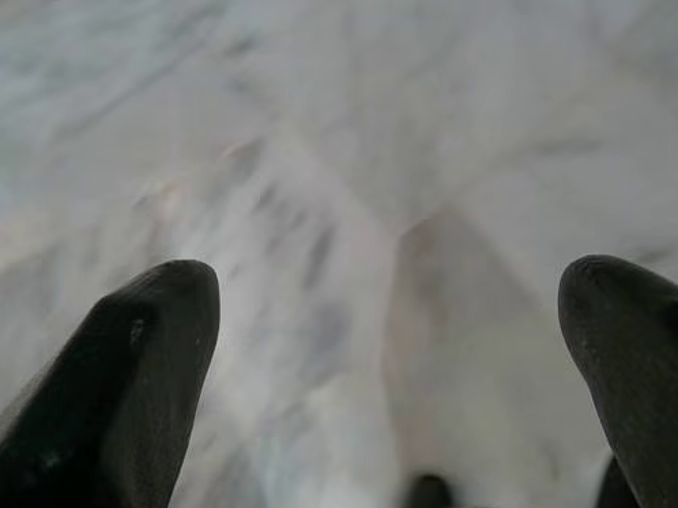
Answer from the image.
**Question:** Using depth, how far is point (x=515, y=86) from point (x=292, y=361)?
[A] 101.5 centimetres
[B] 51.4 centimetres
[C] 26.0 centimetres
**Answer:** [B] 51.4 centimetres

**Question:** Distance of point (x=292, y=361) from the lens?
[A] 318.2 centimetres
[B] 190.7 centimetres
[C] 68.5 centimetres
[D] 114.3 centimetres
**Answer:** [C] 68.5 centimetres

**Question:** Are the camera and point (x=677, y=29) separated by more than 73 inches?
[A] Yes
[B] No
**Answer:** [B] No

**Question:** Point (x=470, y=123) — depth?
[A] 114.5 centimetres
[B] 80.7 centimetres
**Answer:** [B] 80.7 centimetres

